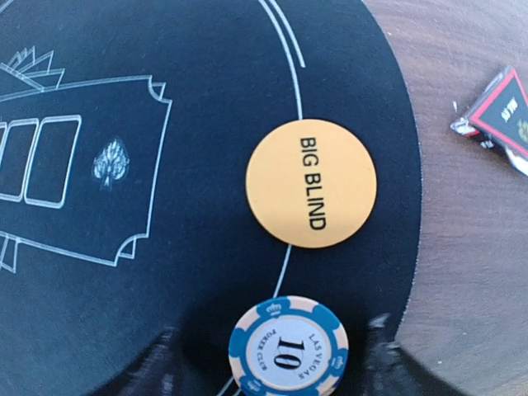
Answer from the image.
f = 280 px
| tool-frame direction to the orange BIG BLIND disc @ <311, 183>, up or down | up |
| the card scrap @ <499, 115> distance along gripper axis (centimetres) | 4.3 |
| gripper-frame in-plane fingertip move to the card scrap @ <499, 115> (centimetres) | 10.9 to the right; 8.3 up |
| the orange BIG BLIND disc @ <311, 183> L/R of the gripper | right |
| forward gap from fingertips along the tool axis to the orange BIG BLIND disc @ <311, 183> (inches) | 1.2 |
